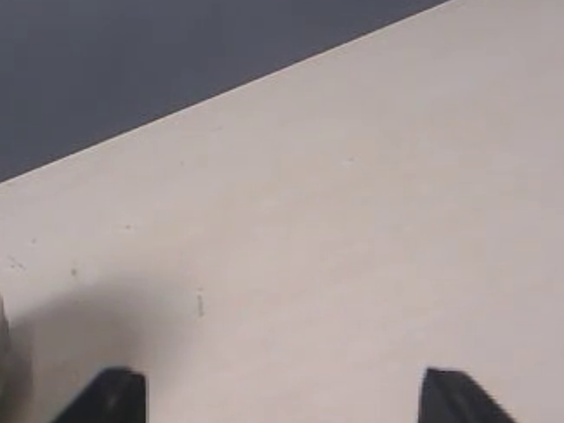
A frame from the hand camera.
- distance from camera to the point at x=257, y=92: 66 cm
- viewer distance to the point at x=217, y=201: 54 cm
- the point at x=533, y=39/the point at x=552, y=370 farther from lens: the point at x=533, y=39
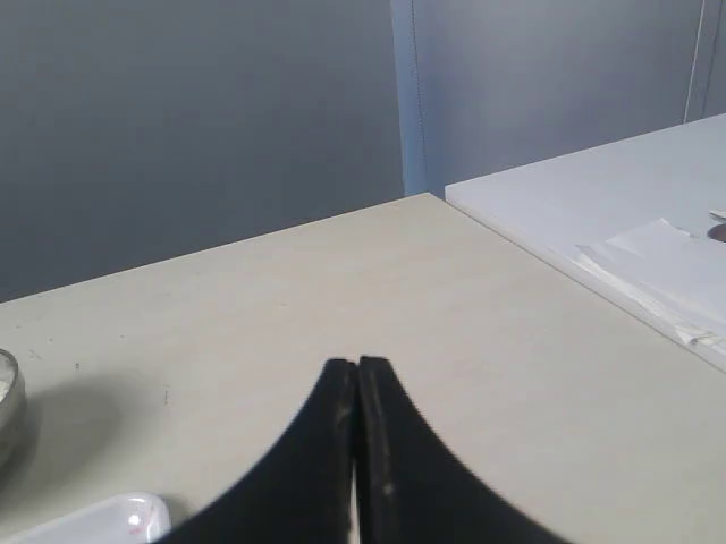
- distance from camera to the point at x=324, y=127: 82 cm
- viewer distance to the point at x=264, y=237: 69 cm
- the point at x=89, y=213/the point at x=659, y=295 farther from lens: the point at x=89, y=213
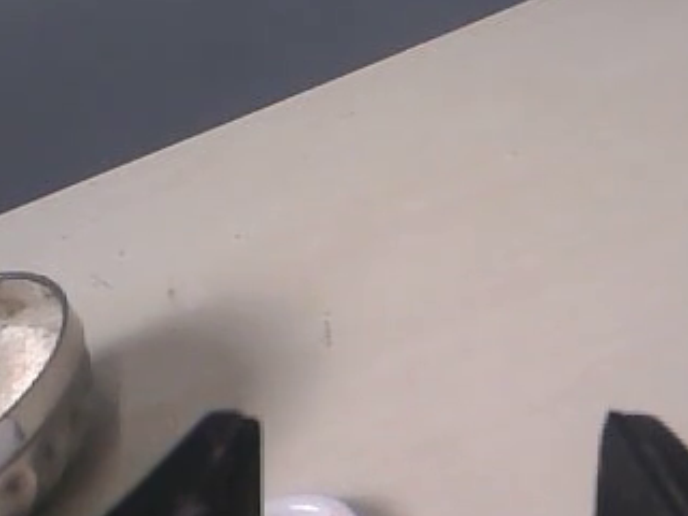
- distance from camera to the point at x=639, y=136: 49 cm
- viewer distance to the point at x=684, y=222: 43 cm
- the point at x=220, y=37/the point at x=115, y=461 farther from lens: the point at x=220, y=37
